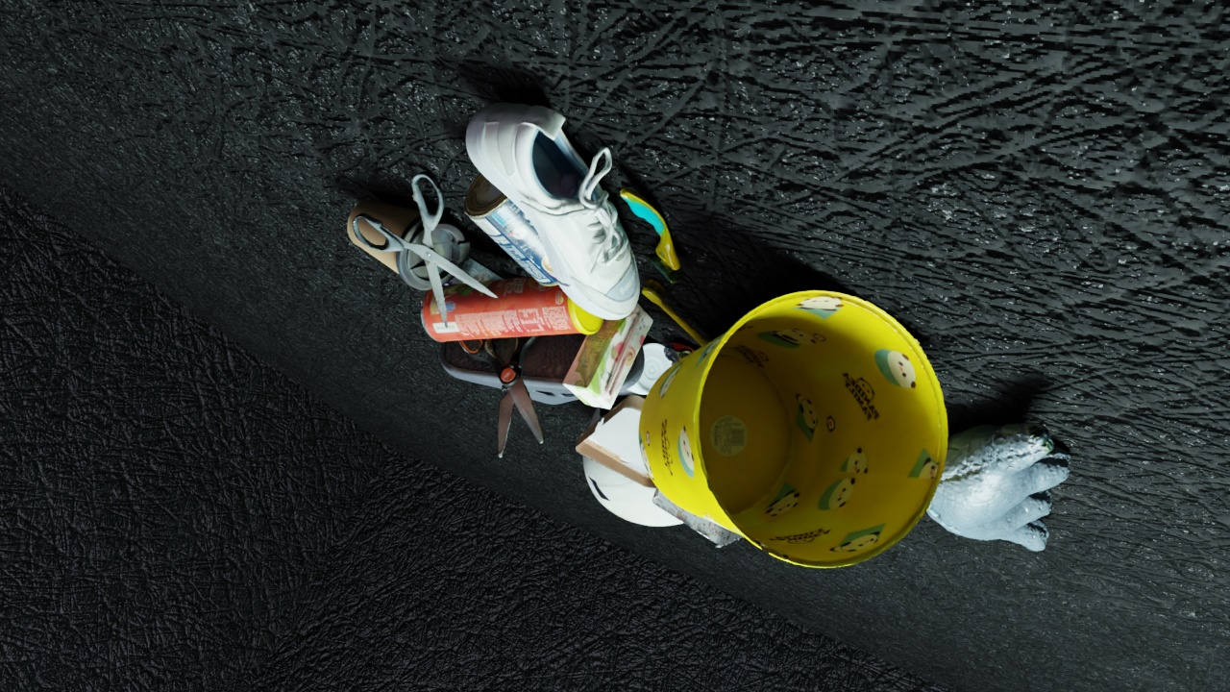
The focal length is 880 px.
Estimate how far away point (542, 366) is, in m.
1.053
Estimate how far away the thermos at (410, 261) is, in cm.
104.1
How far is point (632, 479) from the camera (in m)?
1.137
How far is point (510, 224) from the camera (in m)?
0.791
